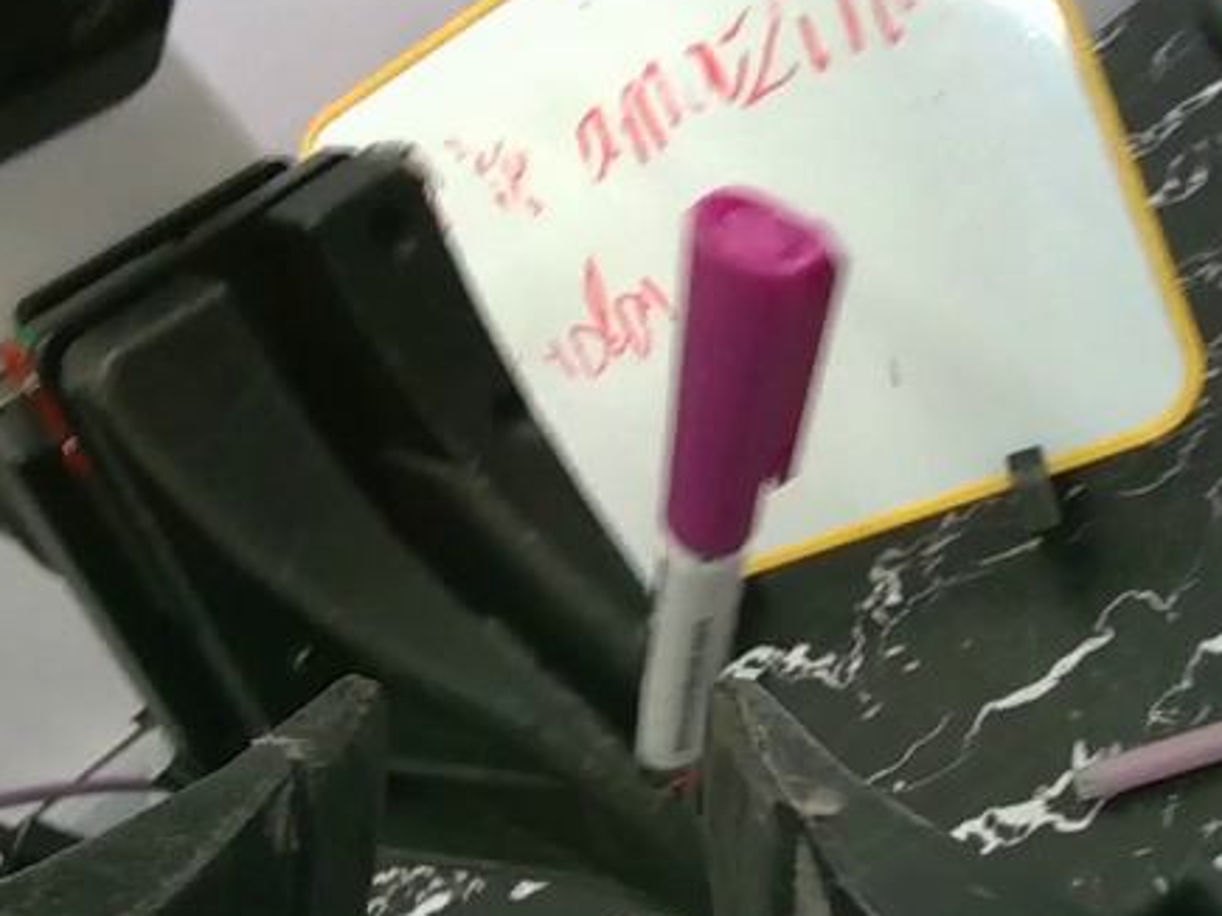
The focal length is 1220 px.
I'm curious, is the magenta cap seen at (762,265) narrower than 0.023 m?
yes

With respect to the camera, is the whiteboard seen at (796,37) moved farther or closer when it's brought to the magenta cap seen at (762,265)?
closer

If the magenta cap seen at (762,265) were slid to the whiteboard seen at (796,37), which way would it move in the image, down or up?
up

